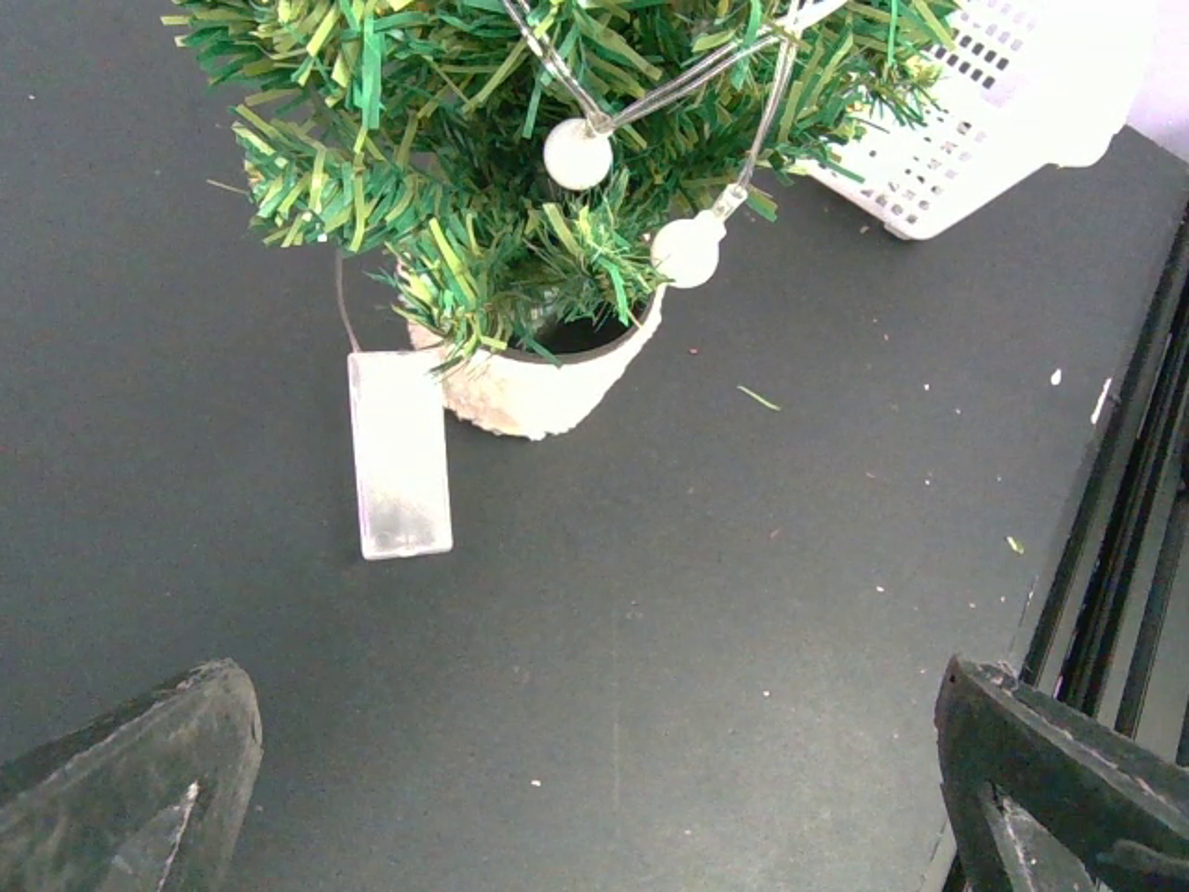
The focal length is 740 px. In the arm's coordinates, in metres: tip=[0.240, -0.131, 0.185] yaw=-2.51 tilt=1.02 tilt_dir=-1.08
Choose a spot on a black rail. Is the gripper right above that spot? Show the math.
Black rail: pixel (1115, 521)
Going straight down, the gripper lands at: (483, 825)
Offset right in the picture ≈ 0.323 m
Offset up in the picture ≈ 0.155 m
Picture right, in the arm's axes = (cos(yaw), sin(yaw)) = (cos(-2.51), sin(-2.51)) = (-0.807, -0.590)
Picture up, in the arm's axes = (-sin(yaw), cos(yaw)) = (0.590, -0.807)
Move = offset right * picture right + offset up * picture up = 0.323 * (-0.807, -0.590) + 0.155 * (0.590, -0.807) = (-0.169, -0.316) m
Goal = tip + move = (0.240, -0.131) + (-0.169, -0.316) = (0.071, -0.447) m
Length of the move = sqrt((-0.169)^2 + (-0.316)^2) = 0.358 m
Lined up (within 0.02 m)? 0.358 >= 0.02, so no
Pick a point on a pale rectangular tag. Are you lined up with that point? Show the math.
Pale rectangular tag: pixel (400, 456)
Going straight down, the gripper lands at: (483, 825)
Offset right in the picture ≈ -0.045 m
Offset up in the picture ≈ 0.122 m
Picture right, in the arm's axes = (cos(yaw), sin(yaw)) = (cos(-2.51), sin(-2.51)) = (-0.807, -0.590)
Picture up, in the arm's axes = (-sin(yaw), cos(yaw)) = (0.590, -0.807)
Move = offset right * picture right + offset up * picture up = -0.045 * (-0.807, -0.590) + 0.122 * (0.590, -0.807) = (0.108, -0.072) m
Goal = tip + move = (0.240, -0.131) + (0.108, -0.072) = (0.348, -0.203) m
Length of the move = sqrt(0.108^2 + (-0.072)^2) = 0.130 m
Lined up (within 0.02 m)? 0.130 >= 0.02, so no
